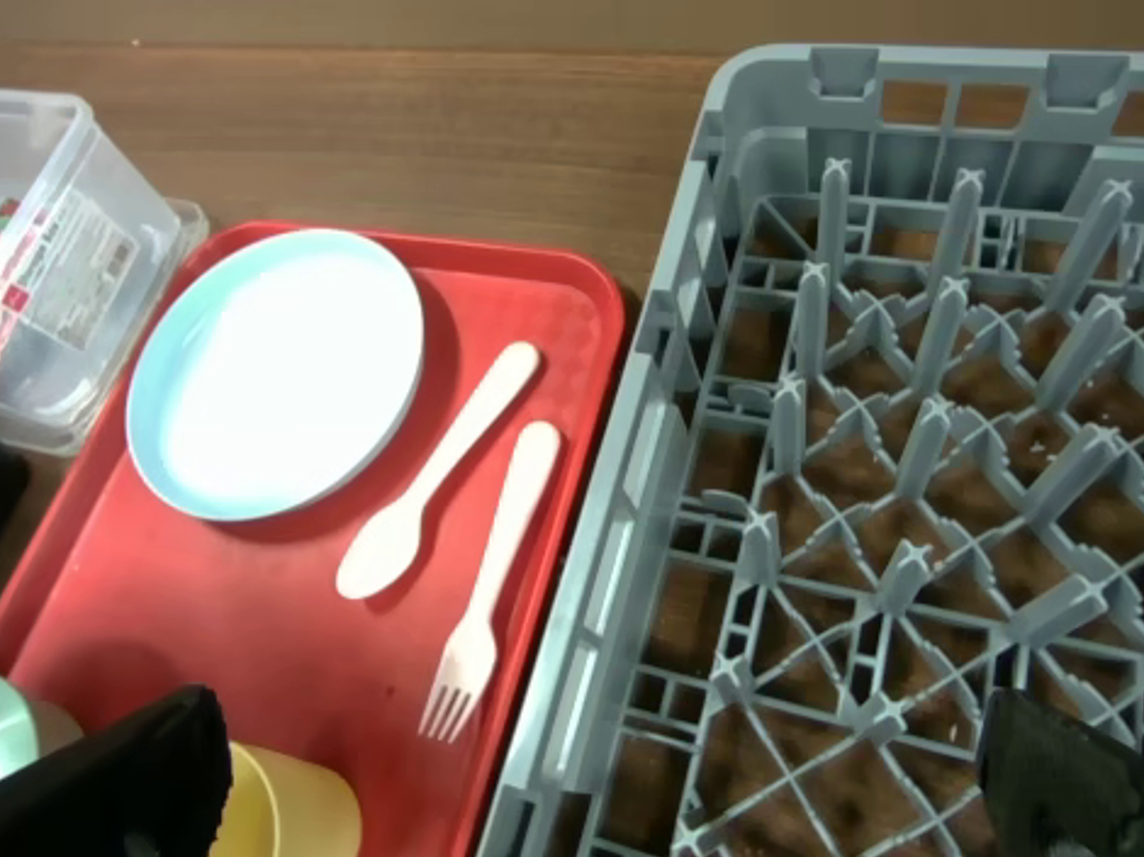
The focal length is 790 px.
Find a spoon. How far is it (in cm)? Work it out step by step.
Location: (385, 546)
Edges: (351, 598), (522, 341)
Apparent size = √((522 - 351)² + (598 - 341)²) = 309 px
True size ≈ 15.5 cm
Depth = focal length · true size / apparent size = 790 · 15.5 / 309 = 39.6 cm
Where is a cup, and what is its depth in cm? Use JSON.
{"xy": [288, 836], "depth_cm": 28.3}
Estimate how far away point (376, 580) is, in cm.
38.1
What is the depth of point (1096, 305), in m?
0.314
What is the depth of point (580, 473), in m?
0.378
